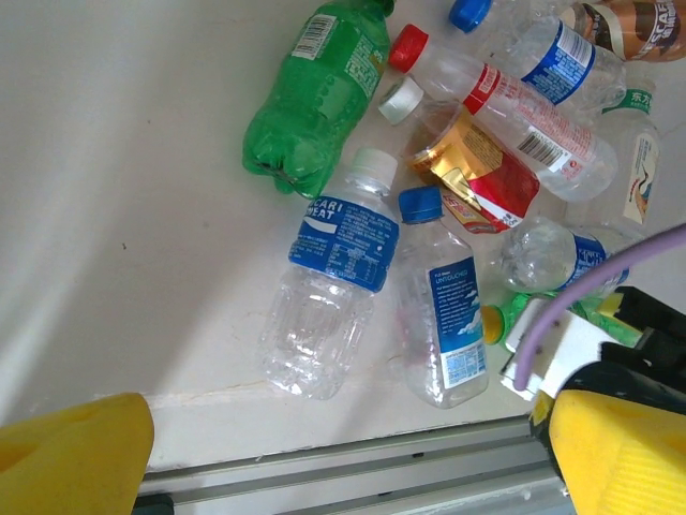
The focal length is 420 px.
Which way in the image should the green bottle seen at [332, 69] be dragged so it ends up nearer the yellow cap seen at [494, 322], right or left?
right
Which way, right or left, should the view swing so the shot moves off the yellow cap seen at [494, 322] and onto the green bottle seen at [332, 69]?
left
